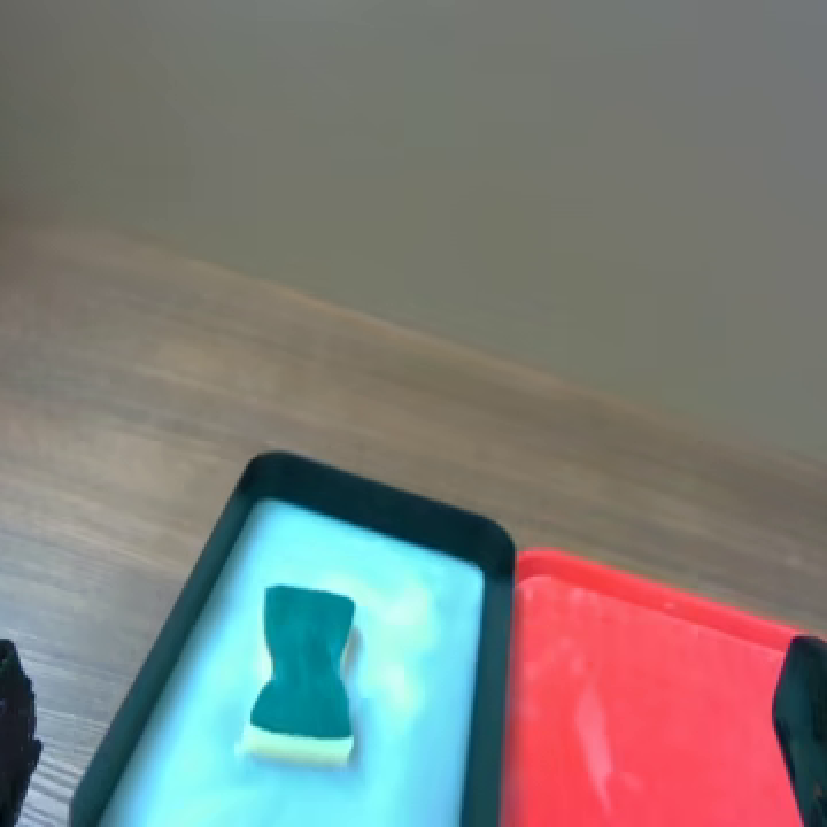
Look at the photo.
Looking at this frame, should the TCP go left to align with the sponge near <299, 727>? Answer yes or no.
Yes

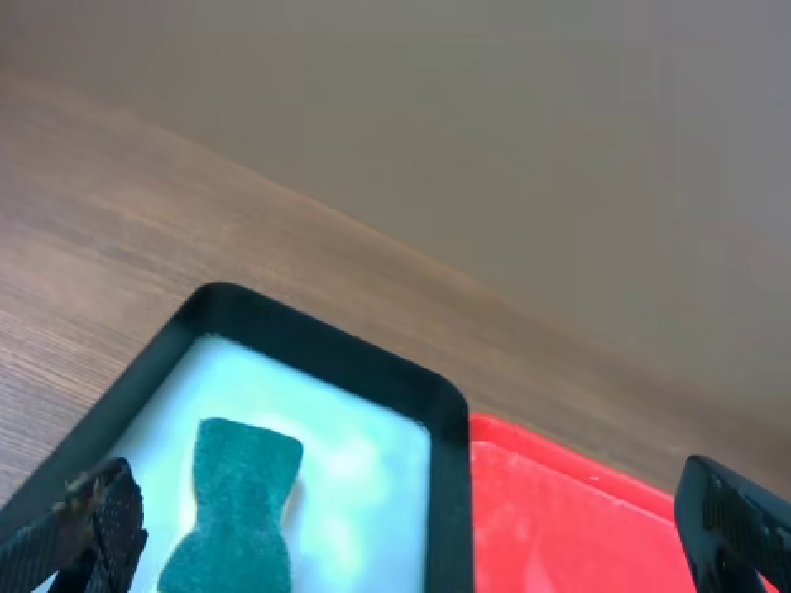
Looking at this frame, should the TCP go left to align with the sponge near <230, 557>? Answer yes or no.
Yes

